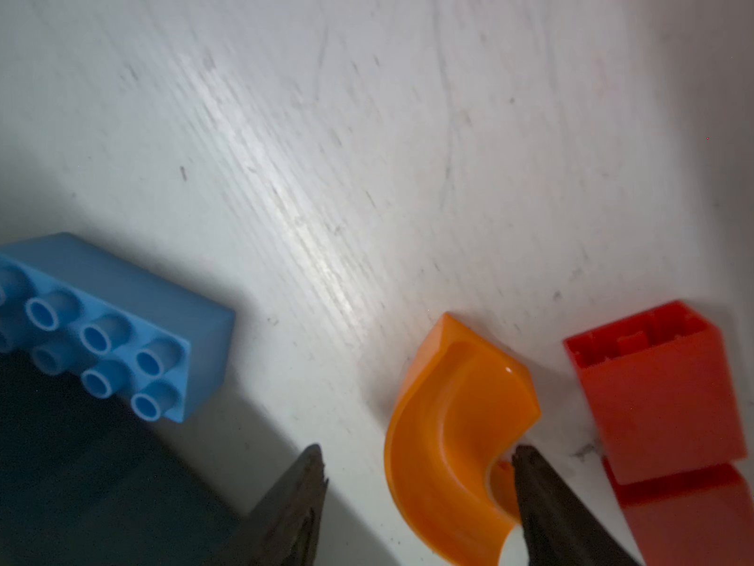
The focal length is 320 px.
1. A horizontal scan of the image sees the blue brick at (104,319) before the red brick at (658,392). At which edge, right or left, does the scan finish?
Right.
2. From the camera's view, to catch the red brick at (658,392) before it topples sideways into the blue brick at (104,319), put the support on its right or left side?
Left.
